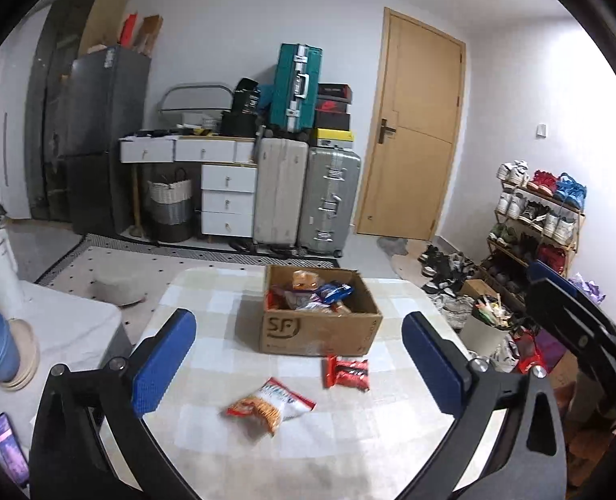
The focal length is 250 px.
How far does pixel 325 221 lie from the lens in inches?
67.97

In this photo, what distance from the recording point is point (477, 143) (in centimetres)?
194.9

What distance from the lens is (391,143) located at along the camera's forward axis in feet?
6.971

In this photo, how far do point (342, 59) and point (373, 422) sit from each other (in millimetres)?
2399

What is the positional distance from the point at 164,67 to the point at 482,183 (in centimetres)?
315.4

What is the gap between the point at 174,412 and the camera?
0.911 feet

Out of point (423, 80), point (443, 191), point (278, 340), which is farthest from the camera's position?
point (443, 191)

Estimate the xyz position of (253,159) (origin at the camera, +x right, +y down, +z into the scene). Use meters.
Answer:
(-0.357, -0.594, 1.538)

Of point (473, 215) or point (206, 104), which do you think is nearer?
point (206, 104)

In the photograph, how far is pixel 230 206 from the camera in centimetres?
161.4

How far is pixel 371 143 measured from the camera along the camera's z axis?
2103 millimetres

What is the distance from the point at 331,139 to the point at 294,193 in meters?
0.479

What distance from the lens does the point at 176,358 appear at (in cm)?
8.5

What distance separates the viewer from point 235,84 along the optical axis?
1.677 meters

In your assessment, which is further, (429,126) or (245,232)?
(429,126)

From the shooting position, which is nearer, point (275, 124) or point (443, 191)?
point (275, 124)

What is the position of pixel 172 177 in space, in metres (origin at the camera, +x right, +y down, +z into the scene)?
(-1.020, -0.546, 1.626)

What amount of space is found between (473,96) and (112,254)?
3684 millimetres

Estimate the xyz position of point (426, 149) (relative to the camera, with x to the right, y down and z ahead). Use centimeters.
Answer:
(122.2, -101.1, 219.4)

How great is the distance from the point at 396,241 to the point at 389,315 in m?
2.038

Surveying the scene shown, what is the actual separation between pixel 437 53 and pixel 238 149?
232.5cm

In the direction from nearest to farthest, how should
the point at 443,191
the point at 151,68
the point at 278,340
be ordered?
the point at 278,340
the point at 151,68
the point at 443,191

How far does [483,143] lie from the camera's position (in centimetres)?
185.2
